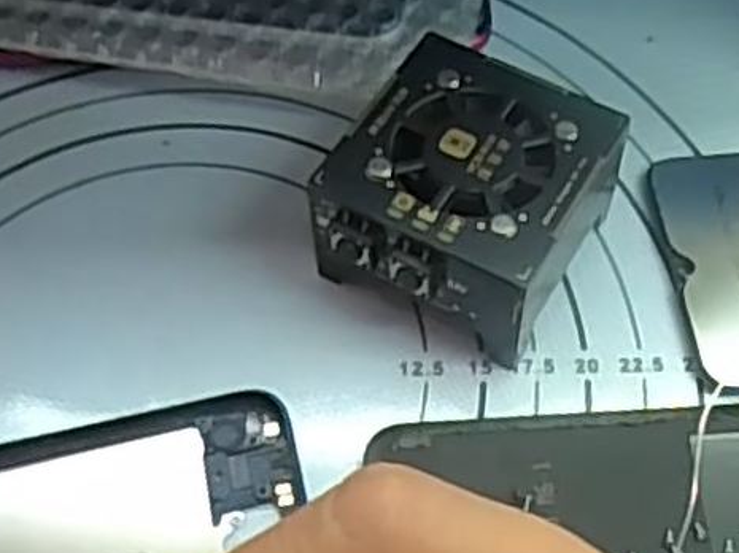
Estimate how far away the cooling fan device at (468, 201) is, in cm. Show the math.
Endpoints: (521, 69), (405, 299)
Actual span ~ 6.2 cm
Span in pixels = sqrt((521 - 405)**2 + (299 - 69)**2) = 258 px
Focal length ~ 1080 px
Depth = focal length * actual span / span in pixels = 1080 * 6.2 / 258 = 26.0 cm
